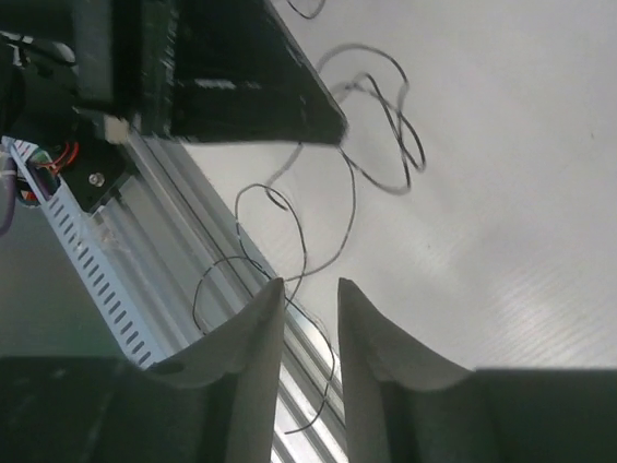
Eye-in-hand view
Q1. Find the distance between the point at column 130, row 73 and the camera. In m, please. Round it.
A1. 0.14 m

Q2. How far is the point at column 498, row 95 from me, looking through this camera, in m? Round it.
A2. 0.29 m

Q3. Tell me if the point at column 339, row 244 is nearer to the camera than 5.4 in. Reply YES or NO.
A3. NO

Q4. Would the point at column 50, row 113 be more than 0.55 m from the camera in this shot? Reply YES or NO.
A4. NO

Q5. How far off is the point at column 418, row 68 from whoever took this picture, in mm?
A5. 308 mm

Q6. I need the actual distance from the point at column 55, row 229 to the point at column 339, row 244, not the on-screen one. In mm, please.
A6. 301 mm

